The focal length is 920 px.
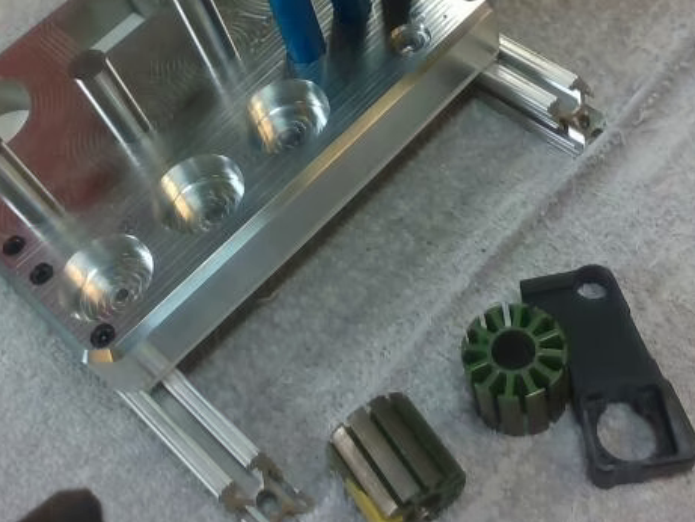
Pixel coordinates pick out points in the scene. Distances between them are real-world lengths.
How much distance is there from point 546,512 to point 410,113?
18.3cm

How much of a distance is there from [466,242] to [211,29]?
0.15m

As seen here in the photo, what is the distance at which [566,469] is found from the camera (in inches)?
14.17

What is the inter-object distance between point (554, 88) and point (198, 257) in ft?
0.60

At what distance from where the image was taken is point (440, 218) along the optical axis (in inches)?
16.96

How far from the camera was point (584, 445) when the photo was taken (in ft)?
1.19

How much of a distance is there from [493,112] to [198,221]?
160 millimetres

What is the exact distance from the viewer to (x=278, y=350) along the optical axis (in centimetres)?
41.5

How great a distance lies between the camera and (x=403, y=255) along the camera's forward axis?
0.42 meters

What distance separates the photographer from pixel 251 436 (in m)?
0.40

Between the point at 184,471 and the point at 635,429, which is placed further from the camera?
the point at 184,471

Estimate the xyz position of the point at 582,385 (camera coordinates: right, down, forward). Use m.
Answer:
(0.092, 0.049, 0.359)

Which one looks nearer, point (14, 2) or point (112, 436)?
point (112, 436)

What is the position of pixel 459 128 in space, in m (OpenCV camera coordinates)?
(0.055, -0.066, 0.454)

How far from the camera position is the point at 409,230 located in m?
0.43

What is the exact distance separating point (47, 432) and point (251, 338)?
0.10 m

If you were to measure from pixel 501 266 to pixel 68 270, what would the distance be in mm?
187

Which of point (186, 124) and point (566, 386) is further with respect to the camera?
point (186, 124)

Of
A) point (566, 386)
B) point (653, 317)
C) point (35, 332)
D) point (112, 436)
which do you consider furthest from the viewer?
point (35, 332)

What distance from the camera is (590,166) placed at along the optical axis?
1.399 feet

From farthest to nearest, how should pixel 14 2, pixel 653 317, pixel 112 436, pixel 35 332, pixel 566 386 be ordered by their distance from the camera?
1. pixel 14 2
2. pixel 35 332
3. pixel 112 436
4. pixel 653 317
5. pixel 566 386

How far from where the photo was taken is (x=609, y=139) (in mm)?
431

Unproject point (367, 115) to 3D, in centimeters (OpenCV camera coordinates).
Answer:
(0.9, -6.4, 40.0)
